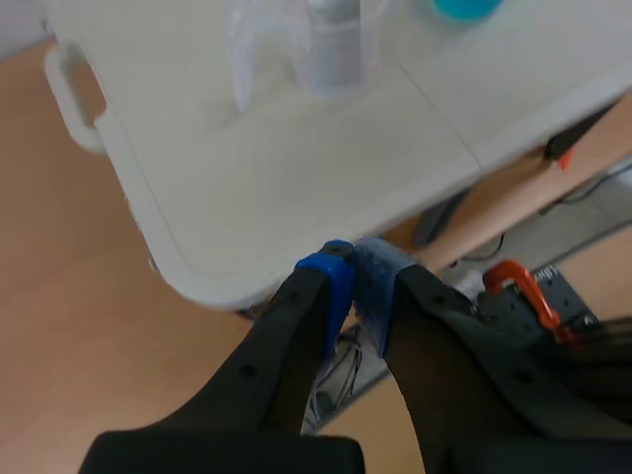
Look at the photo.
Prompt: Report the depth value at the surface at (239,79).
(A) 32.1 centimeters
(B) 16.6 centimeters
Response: A

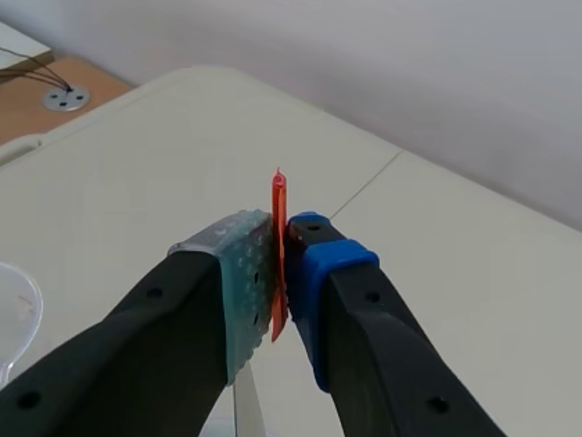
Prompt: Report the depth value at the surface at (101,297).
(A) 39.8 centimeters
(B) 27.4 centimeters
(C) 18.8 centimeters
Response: A

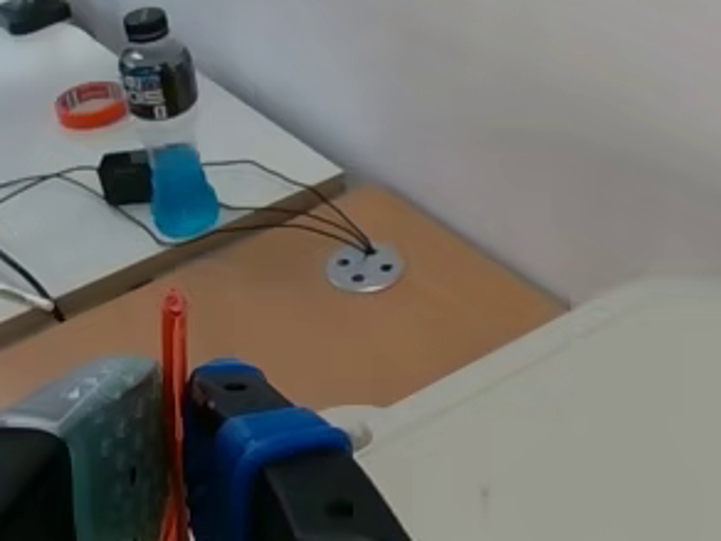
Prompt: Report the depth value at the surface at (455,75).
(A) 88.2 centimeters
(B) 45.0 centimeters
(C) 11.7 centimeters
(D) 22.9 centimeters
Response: A

